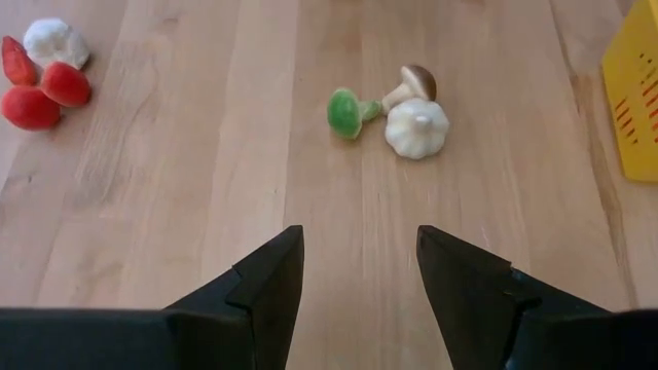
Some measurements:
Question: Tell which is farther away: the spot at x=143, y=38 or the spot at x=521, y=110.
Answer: the spot at x=143, y=38

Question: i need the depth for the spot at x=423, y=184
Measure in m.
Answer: 0.203 meters

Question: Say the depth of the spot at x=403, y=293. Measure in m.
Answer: 0.182 meters

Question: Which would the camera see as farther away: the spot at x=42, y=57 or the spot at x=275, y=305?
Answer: the spot at x=42, y=57

